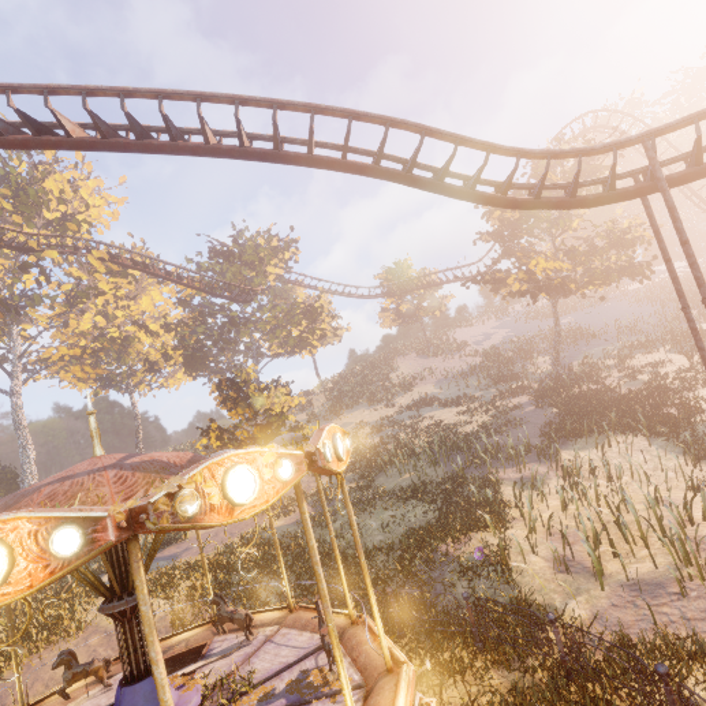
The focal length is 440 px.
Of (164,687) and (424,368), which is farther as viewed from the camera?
(424,368)

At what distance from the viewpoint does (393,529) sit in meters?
16.7

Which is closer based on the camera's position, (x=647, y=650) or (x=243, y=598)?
(x=647, y=650)

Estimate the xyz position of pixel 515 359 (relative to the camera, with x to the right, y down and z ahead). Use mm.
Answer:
(14484, 642, 39787)

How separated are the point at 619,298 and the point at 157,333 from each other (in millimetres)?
53714

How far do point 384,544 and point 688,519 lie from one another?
29.1ft

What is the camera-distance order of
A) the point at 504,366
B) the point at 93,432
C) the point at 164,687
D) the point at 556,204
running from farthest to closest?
the point at 504,366, the point at 556,204, the point at 93,432, the point at 164,687

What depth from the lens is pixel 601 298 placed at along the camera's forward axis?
27203mm

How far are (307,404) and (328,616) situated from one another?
47.4 metres

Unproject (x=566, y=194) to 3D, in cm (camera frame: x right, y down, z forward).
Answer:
(596, -444, 1260)

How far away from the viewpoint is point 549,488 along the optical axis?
16.7 m

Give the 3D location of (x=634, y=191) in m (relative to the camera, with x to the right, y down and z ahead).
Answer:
(7.03, -4.03, 11.32)

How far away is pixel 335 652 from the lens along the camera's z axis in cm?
488

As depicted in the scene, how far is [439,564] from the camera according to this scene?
1285 cm

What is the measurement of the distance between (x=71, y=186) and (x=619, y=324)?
5115 centimetres

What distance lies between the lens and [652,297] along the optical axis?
1967 inches

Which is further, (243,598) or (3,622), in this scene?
(3,622)

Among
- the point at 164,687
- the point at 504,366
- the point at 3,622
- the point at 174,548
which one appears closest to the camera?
the point at 164,687

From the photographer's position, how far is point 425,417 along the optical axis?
33.4 meters

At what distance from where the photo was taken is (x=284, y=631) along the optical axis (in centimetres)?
897

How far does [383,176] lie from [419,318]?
43467mm

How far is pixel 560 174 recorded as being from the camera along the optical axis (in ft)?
98.3

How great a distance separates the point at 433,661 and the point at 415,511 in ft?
25.7
